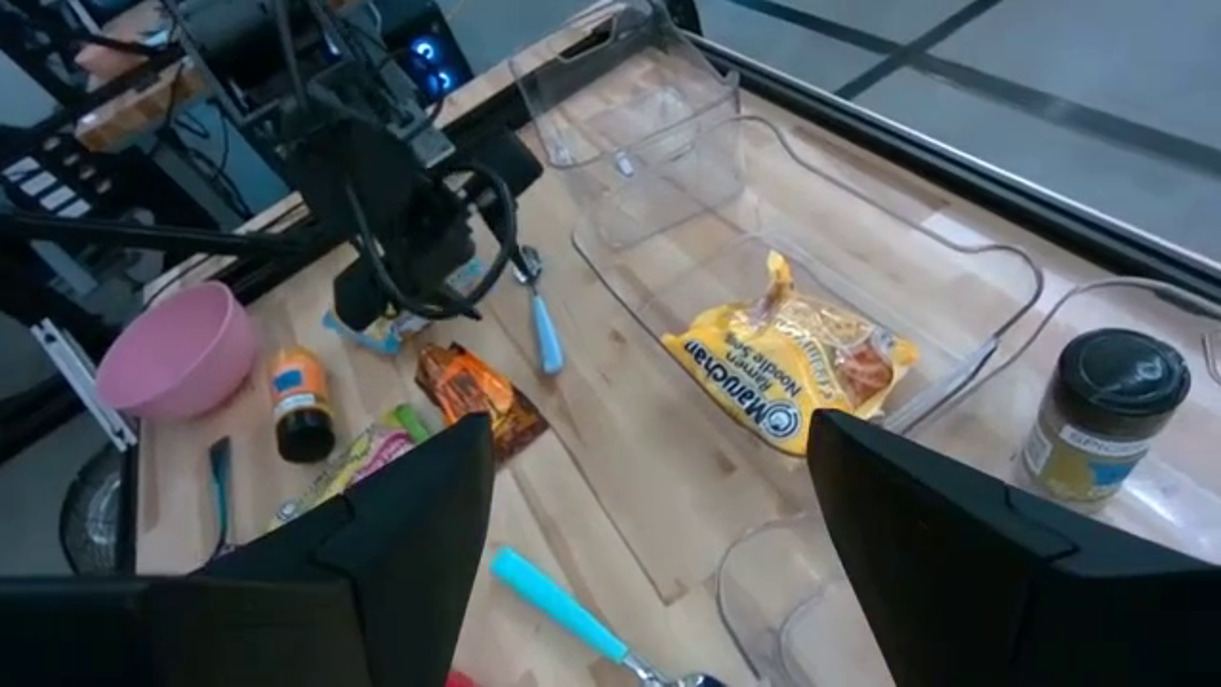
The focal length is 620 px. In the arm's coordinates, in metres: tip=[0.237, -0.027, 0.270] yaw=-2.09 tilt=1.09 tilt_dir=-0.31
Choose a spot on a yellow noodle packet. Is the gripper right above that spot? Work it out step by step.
Yellow noodle packet: pixel (792, 373)
Going straight down, the gripper lands: below the image
Error right in the image ~ 0.017 m
Error up in the image ~ 0.172 m
Image right, in the arm's axes = (cos(yaw), sin(yaw)) = (cos(-2.09), sin(-2.09)) = (-0.496, -0.868)
Image up, in the arm's axes = (-sin(yaw), cos(yaw)) = (0.868, -0.496)
Move = error right * image right + error up * image up = 0.017 * (-0.496, -0.868) + 0.172 * (0.868, -0.496) = (0.141, -0.100) m
New position = tip + move = (0.237, -0.027) + (0.141, -0.100) = (0.378, -0.127) m
Distance to move = sqrt(0.141**2 + (-0.100)**2) = 0.173 m
Lined up (within 0.02 m)? 0.173 >= 0.02, so no
